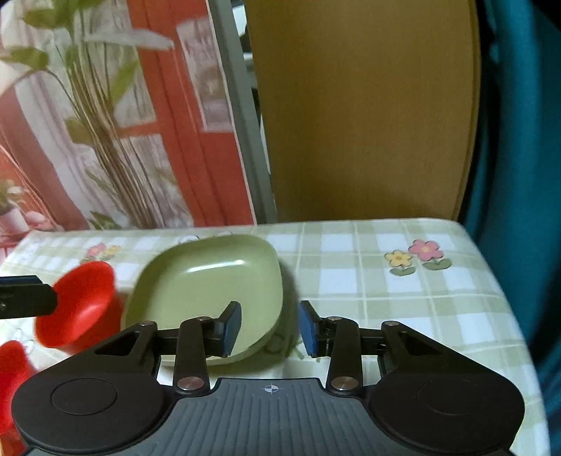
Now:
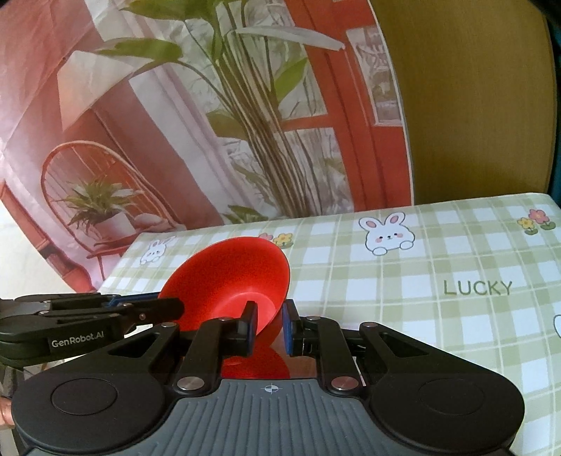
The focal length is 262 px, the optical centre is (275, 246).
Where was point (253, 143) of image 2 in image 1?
[98, 151]
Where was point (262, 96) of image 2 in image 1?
[101, 104]
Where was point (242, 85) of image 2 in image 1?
[86, 92]
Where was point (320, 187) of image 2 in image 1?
[159, 199]
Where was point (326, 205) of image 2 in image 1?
[168, 218]
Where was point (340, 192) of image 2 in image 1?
[177, 205]
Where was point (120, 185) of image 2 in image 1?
[12, 183]
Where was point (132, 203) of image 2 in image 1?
[22, 201]
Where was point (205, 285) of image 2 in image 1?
out of view
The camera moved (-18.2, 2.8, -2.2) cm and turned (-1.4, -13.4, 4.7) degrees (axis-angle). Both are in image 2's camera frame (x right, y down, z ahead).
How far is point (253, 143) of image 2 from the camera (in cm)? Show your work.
In image 1: (98, 151)
Lens distortion: too large to triangulate
Depth by eye: about 41.7 cm
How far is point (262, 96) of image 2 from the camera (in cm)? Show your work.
In image 1: (101, 104)
Lens distortion: too large to triangulate
Depth by eye: about 34.9 cm
